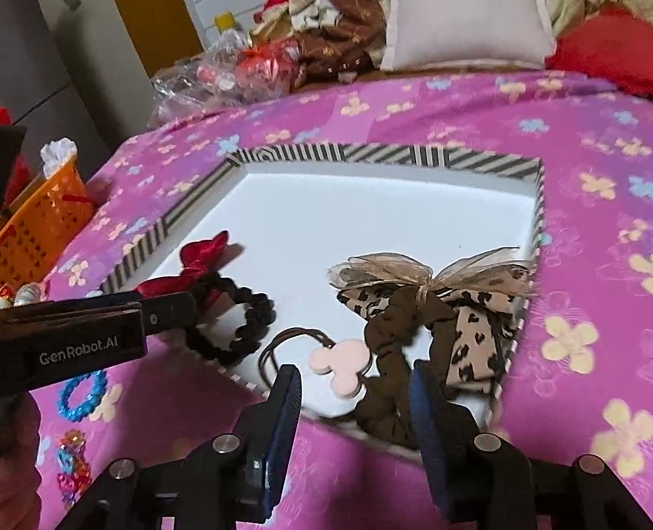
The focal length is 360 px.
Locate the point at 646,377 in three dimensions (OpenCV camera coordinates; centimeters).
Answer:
(17.4, 5.9, 12.8)

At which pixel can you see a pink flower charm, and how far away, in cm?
[340,364], 19.4 cm

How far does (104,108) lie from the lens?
1404mm

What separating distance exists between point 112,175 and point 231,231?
0.507 m

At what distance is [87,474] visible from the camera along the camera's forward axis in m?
0.185

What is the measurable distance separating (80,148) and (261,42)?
848 mm

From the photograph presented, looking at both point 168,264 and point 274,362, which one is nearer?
point 274,362

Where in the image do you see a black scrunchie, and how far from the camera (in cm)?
(237, 321), 25.1 cm

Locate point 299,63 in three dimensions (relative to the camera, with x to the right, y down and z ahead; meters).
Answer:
(-0.076, -0.516, 0.803)

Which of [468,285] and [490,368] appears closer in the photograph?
[490,368]

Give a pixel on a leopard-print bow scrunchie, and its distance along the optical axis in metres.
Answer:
(433, 315), 0.174 metres

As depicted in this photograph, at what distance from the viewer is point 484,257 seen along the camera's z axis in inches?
6.19

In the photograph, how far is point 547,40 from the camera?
21.83 inches

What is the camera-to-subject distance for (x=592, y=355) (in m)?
0.151

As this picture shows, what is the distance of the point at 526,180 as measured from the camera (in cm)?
24.2

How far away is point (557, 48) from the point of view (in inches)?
21.29

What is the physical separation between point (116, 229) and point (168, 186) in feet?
0.342

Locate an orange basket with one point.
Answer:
[41, 228]

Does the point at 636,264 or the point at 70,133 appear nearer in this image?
the point at 636,264

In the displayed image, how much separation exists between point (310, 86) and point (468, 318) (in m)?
0.816

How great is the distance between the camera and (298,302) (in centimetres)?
24.7
